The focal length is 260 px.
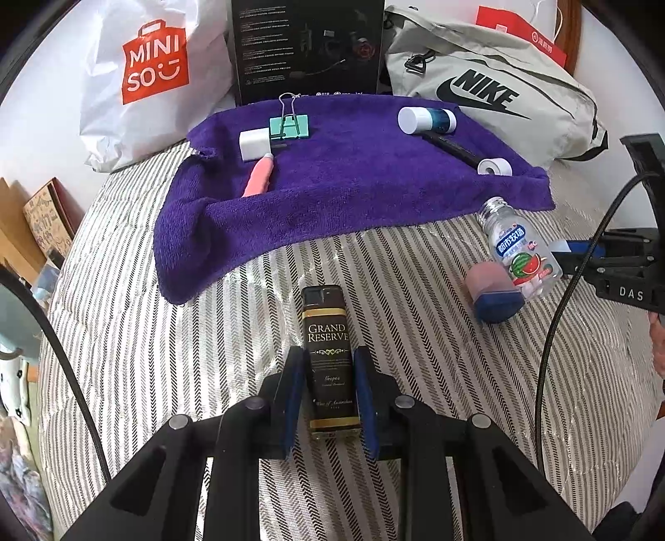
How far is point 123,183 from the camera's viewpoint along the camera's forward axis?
22.9 centimetres

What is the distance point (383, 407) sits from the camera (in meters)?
0.08

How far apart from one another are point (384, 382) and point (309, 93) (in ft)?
1.29

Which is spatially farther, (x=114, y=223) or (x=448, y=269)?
(x=114, y=223)

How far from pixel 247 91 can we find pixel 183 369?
1.196ft

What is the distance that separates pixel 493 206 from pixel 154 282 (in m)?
0.26

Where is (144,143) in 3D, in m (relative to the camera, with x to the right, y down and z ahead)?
(-0.243, -0.191, 0.229)

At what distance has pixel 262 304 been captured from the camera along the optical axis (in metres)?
0.14

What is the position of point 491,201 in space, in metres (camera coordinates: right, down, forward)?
(0.128, -0.069, 0.164)

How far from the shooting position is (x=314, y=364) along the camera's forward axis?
0.12 metres

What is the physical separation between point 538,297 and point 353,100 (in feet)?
0.99

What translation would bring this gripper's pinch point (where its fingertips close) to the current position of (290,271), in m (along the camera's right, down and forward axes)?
(-0.023, -0.045, 0.026)

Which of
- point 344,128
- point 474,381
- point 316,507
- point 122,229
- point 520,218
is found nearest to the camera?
point 316,507

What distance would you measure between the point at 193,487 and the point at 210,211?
0.13 meters

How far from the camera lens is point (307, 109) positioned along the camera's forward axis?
259 mm

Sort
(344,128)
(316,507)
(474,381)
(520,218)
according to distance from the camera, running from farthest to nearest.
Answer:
1. (344,128)
2. (520,218)
3. (474,381)
4. (316,507)

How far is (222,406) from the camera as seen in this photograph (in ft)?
0.37

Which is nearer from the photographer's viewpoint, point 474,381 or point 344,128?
point 474,381

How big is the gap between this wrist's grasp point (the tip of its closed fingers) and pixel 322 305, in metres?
0.03

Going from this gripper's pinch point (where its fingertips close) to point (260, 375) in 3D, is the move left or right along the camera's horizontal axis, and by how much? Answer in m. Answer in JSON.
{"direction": "left", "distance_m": 0.035}

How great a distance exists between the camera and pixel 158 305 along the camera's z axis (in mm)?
142

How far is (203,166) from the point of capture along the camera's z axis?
16.3 centimetres

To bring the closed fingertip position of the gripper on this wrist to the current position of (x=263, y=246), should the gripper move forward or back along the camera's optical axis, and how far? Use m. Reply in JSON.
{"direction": "forward", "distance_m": 0.031}

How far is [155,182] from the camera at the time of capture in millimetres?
222

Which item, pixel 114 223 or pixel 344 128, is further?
pixel 344 128

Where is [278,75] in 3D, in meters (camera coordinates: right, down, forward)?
(-0.071, -0.303, 0.265)

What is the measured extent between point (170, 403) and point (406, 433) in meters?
0.12
